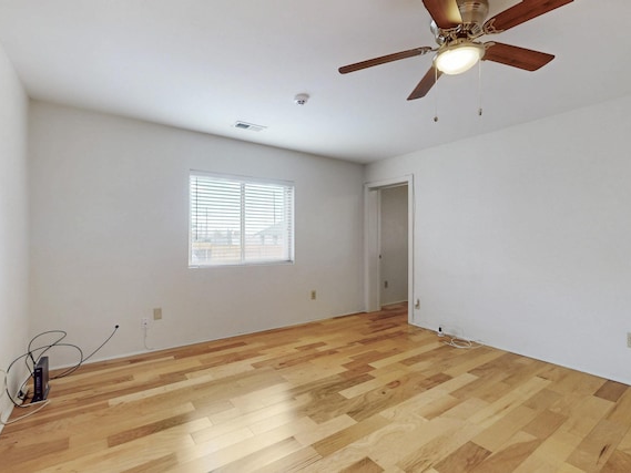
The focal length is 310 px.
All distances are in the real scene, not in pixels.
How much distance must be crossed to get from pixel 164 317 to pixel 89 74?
2.14 m

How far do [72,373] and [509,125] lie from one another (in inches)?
177

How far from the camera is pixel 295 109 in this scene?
8.76 ft

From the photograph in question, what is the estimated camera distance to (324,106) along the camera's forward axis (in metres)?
2.62

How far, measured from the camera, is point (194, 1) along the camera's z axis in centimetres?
148

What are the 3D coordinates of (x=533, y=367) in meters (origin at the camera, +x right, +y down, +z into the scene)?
(1.90, 1.14, 2.72)

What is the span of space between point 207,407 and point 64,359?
154cm

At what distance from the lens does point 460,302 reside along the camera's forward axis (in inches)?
139

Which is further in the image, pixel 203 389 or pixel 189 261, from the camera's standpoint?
pixel 189 261

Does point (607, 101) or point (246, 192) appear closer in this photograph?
point (607, 101)

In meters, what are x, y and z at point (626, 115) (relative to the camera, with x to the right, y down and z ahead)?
(2.40, -0.94, 2.42)

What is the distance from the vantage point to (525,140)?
2974 millimetres

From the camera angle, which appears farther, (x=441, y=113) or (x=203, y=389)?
(x=441, y=113)

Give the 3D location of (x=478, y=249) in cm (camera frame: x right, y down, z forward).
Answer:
(176, 14, 338)

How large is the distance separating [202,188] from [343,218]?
196 centimetres

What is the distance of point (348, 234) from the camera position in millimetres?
4513

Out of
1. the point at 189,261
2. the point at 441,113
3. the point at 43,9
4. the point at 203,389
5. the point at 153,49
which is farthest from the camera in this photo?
the point at 189,261

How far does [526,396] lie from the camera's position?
2.22 meters

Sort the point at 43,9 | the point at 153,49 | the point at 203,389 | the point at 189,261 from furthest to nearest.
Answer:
the point at 189,261 → the point at 203,389 → the point at 153,49 → the point at 43,9

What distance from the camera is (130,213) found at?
2919mm

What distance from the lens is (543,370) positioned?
265 cm

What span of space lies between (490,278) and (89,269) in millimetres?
3863

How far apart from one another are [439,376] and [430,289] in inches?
57.7
